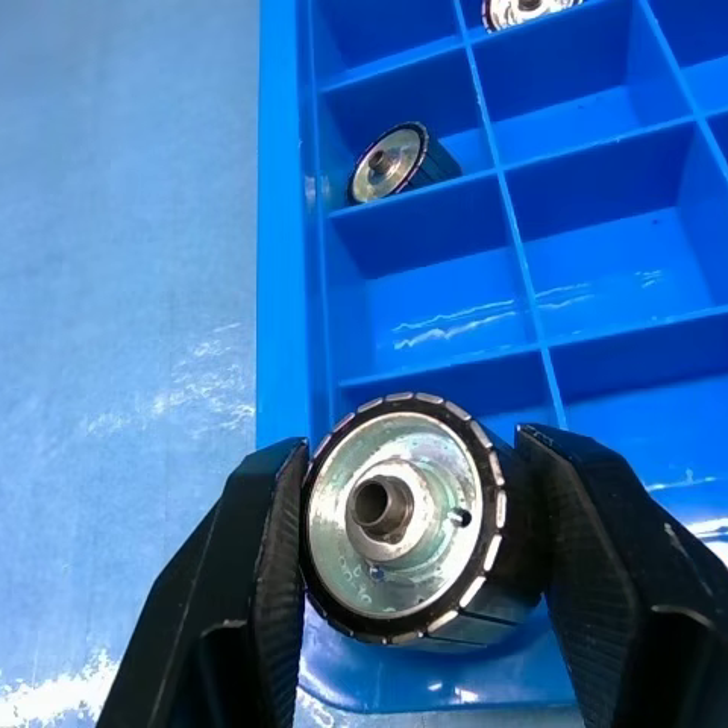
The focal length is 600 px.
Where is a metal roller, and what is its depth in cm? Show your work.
Position in the image: (416, 527)
Edges: (386, 397), (435, 649)
Span in the image = √((435 - 386)² + (649 - 397)²) = 257 px
Actual span ≈ 4.0 cm
Depth = focal length · actual span / span in the image = 600 · 4.0 / 257 = 9.3 cm
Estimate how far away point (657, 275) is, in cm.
16.7
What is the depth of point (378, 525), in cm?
8.8
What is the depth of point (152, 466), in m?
0.204
